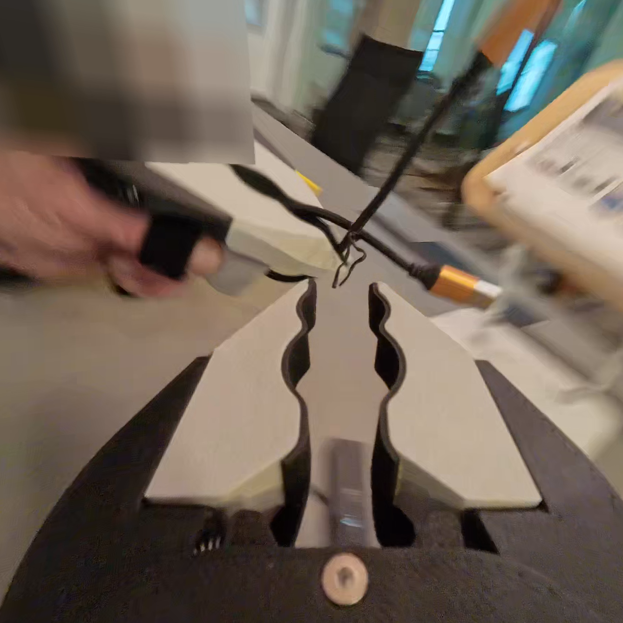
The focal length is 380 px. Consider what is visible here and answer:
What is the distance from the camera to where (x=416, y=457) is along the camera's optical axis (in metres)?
0.068

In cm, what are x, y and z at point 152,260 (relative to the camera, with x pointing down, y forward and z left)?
(-2.2, 17.3, 6.9)

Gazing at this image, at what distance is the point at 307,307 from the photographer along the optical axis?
0.403 ft

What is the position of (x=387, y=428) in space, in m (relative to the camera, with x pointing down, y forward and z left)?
(0.024, 0.074, -0.016)

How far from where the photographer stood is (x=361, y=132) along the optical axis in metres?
1.296

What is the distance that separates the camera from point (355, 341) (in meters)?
0.414

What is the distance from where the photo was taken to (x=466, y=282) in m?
0.159

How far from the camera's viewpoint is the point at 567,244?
0.317 meters

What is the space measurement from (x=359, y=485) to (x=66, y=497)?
0.805 ft

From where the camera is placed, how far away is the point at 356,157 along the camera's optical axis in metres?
1.290

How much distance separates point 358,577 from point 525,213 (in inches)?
14.93

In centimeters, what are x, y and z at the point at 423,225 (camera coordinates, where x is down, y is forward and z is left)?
(-18.3, 79.0, -24.3)

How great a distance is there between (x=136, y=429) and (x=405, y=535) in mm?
241

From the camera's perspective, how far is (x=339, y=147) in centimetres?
137.3

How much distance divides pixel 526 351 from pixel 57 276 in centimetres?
50.5

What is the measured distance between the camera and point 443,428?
0.073 meters
